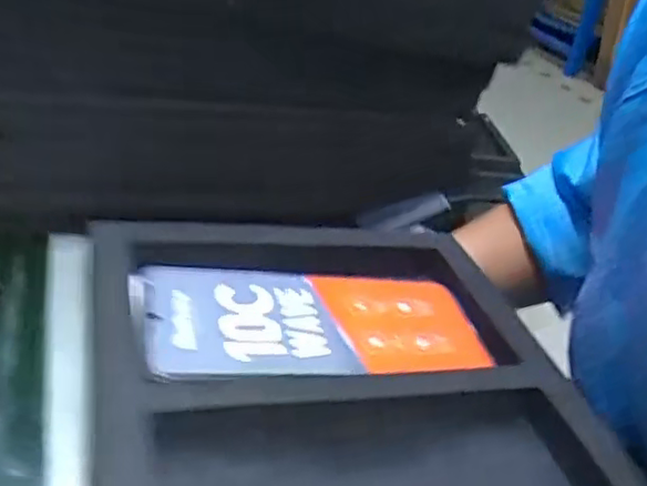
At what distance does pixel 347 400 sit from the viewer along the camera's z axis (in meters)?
0.29

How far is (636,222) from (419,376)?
4.54 inches

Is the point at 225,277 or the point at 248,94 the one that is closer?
the point at 225,277

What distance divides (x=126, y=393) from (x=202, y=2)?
0.32m

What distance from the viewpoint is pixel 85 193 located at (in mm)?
546

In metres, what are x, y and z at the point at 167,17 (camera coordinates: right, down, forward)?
(-0.116, -0.168, 0.503)

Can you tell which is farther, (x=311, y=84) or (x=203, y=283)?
(x=311, y=84)

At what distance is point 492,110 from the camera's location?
0.62 meters

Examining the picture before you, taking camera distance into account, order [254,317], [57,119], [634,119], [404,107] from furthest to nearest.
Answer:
[404,107], [57,119], [254,317], [634,119]

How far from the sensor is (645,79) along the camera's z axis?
276 mm

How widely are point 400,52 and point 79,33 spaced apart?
0.842 ft

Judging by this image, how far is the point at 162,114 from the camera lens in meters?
0.53

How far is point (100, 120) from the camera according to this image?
52.0cm

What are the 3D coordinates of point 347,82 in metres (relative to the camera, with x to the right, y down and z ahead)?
(0.020, -0.135, 0.571)

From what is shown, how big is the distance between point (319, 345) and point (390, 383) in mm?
40

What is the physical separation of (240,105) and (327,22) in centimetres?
9.3

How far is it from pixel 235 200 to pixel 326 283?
24.1cm

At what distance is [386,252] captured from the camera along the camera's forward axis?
40.3 cm

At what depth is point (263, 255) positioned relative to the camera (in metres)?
0.38

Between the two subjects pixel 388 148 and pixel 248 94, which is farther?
pixel 388 148

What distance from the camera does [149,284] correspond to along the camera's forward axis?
338mm

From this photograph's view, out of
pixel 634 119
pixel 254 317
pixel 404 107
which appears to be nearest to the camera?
pixel 634 119

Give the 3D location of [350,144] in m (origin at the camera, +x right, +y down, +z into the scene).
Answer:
(0.024, -0.086, 0.591)
